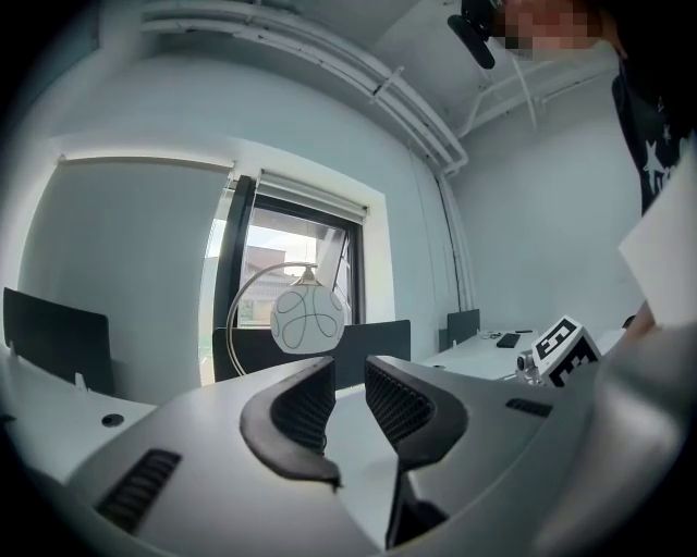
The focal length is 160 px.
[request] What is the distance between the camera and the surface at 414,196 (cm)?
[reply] 122.1
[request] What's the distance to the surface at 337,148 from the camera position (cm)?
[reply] 79.7
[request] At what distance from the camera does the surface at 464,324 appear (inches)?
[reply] 44.5
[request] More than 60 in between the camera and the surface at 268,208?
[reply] nope
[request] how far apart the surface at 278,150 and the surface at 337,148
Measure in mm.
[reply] 363
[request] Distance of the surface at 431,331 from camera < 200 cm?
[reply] yep
